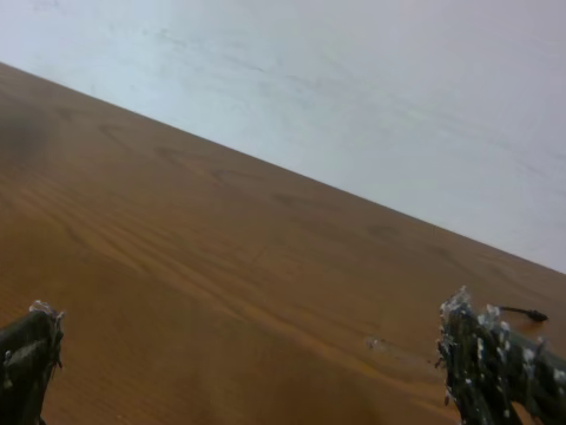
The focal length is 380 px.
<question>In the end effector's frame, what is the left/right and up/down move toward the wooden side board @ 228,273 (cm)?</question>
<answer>Left 1.8 centimetres; down 14.4 centimetres.</answer>
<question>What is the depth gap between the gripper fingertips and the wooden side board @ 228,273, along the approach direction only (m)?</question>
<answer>0.250 metres.</answer>
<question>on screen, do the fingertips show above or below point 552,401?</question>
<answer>Above.</answer>
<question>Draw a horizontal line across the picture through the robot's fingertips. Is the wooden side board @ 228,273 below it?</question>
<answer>No.</answer>
